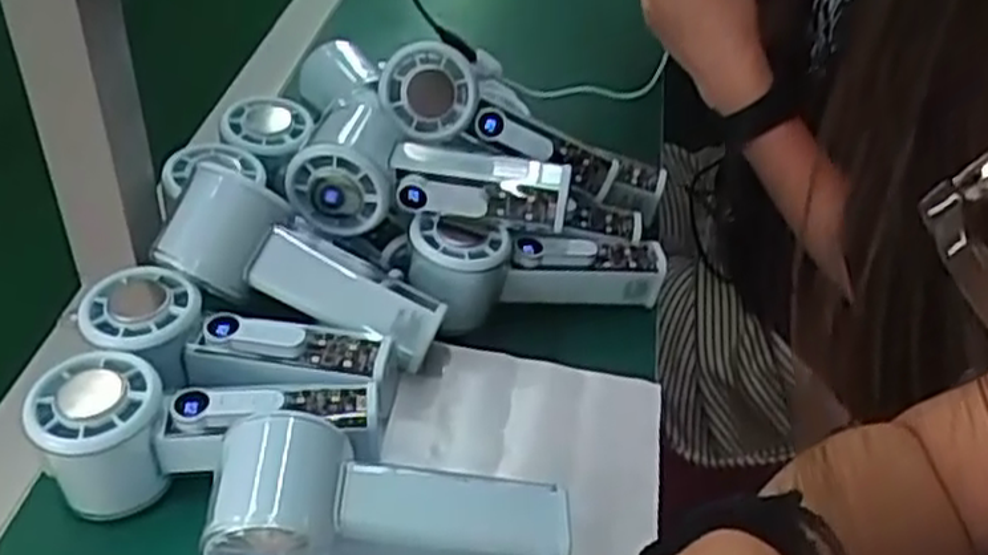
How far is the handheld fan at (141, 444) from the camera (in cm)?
42.9
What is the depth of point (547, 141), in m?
0.568
